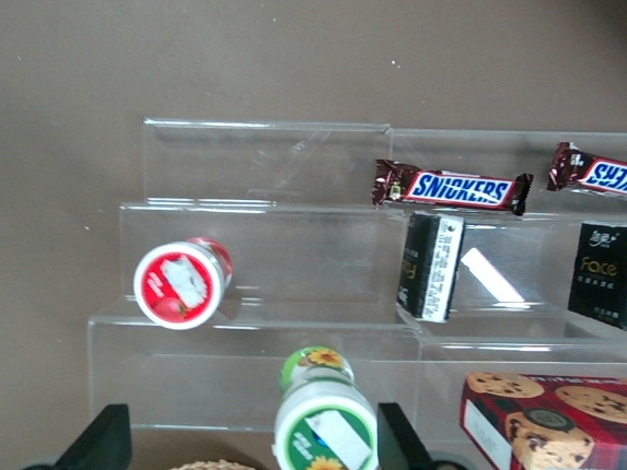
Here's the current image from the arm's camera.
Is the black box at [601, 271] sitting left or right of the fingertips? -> right
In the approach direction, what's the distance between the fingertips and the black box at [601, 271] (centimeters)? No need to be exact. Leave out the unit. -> 16
